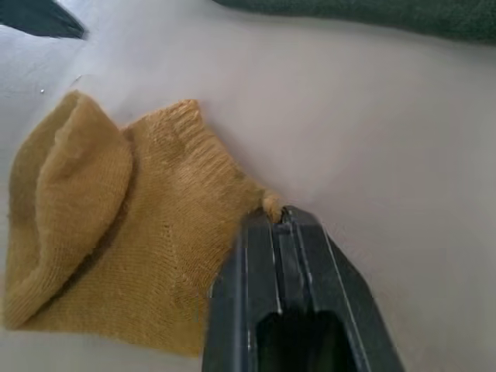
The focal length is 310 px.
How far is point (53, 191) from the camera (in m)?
0.100
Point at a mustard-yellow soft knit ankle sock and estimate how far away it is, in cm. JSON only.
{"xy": [125, 217], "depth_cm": 10.9}
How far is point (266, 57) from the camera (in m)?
0.138
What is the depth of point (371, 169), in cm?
10.2
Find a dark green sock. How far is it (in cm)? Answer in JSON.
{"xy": [460, 19], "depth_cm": 10.5}
